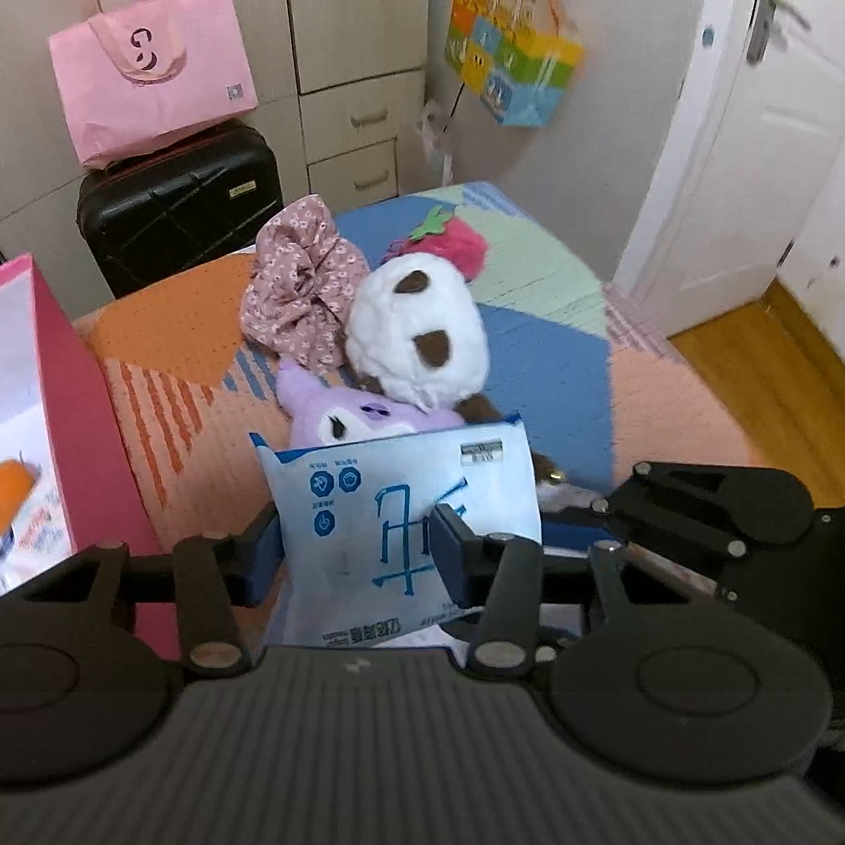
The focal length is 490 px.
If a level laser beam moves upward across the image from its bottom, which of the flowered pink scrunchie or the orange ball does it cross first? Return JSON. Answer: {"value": "the orange ball"}
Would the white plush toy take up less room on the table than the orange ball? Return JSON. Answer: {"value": "no"}
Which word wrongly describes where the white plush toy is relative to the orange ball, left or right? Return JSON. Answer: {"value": "left"}
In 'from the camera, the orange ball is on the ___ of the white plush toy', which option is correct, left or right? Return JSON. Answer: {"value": "left"}
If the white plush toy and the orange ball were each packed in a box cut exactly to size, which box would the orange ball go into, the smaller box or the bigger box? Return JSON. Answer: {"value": "the smaller box"}
